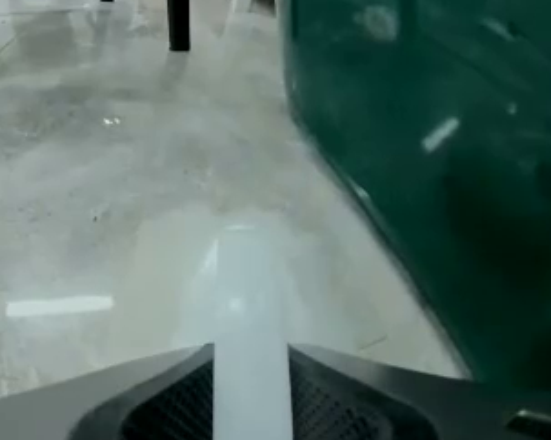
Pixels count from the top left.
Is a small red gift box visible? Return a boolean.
False
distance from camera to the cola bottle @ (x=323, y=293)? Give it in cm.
Not in frame.
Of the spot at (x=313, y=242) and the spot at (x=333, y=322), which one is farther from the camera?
spot at (x=313, y=242)
